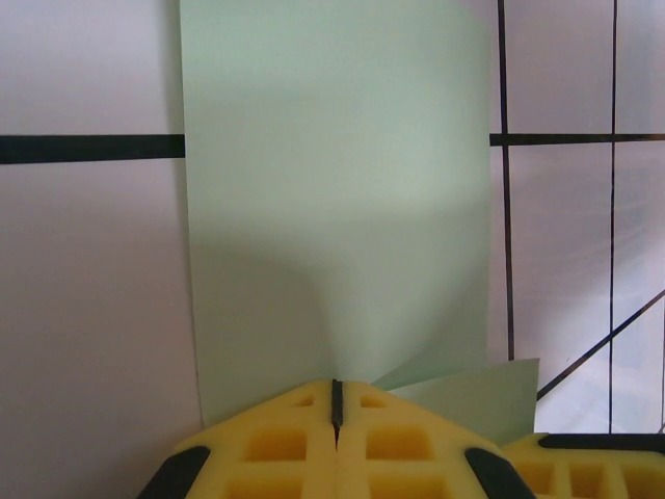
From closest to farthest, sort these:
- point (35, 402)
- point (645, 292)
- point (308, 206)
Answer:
point (35, 402) < point (308, 206) < point (645, 292)

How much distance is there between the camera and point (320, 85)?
0.291ft

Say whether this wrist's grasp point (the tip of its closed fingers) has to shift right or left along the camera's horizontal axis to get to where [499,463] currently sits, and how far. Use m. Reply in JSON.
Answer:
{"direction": "right", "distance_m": 0.024}

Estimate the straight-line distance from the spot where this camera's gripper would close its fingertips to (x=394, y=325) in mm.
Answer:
26

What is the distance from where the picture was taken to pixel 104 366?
6.6 cm

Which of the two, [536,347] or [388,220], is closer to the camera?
[388,220]

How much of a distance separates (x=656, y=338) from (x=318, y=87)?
290 mm

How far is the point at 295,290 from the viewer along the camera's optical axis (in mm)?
89

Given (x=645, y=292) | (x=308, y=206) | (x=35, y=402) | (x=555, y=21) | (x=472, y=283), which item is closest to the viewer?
(x=35, y=402)

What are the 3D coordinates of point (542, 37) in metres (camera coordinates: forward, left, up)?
(0.147, -0.077, 0.077)

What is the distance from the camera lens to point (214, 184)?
76mm

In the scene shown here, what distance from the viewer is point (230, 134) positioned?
0.252 feet

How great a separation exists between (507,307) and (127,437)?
0.404 feet

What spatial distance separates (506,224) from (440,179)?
0.039 m

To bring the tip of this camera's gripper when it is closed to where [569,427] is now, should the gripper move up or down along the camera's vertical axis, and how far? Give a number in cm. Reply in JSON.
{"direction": "down", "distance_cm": 4.6}

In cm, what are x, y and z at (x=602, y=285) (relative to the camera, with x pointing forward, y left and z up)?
(19.9, -13.3, -1.6)

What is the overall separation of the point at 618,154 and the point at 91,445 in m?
0.240

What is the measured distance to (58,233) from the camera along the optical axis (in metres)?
0.061

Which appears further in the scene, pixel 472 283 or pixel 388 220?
pixel 472 283

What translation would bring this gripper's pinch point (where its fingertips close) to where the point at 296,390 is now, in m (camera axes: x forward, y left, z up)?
(-0.008, 0.008, 0.005)

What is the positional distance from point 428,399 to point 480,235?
0.054m

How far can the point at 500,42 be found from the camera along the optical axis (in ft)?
0.429

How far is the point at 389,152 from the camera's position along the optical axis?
0.338 feet

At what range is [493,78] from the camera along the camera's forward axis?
5.09 inches

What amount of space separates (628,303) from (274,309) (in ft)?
0.739

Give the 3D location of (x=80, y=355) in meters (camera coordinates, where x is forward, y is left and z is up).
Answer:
(0.064, 0.039, -0.016)
